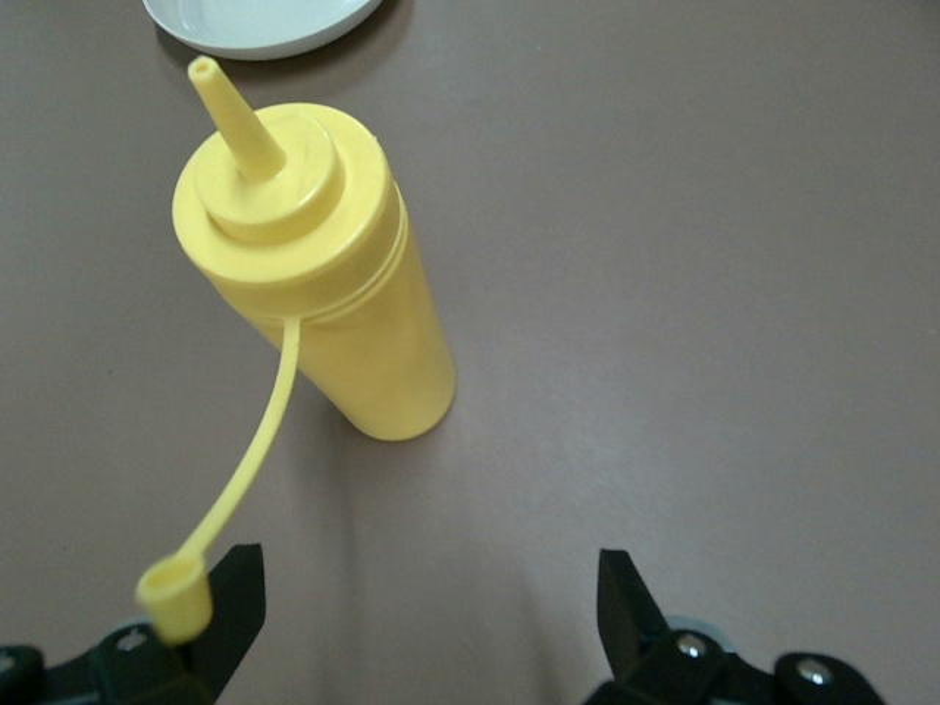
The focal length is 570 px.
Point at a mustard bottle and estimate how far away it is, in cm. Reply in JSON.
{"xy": [291, 216], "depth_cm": 14.3}
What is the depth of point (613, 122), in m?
0.358
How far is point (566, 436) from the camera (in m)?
0.285
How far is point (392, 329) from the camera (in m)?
0.194
